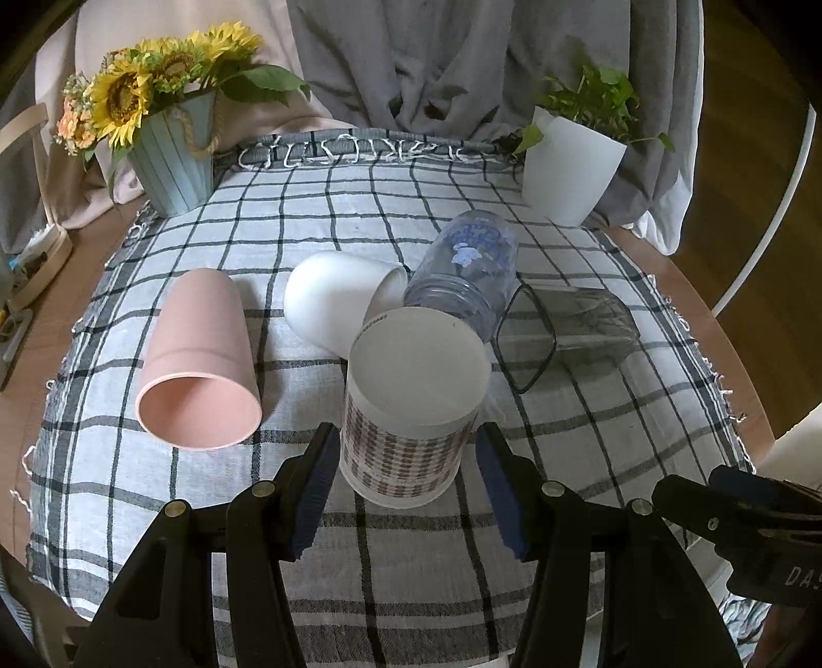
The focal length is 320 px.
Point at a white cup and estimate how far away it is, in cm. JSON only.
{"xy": [334, 301], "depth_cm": 17.0}
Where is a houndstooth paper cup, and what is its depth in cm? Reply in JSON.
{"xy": [406, 442], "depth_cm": 10.1}
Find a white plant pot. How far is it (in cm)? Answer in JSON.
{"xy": [568, 165], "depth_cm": 31.8}
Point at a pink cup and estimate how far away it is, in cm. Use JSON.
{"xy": [198, 360], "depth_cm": 12.4}
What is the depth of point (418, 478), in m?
0.126
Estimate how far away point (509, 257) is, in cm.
21.3
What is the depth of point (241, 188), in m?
0.367
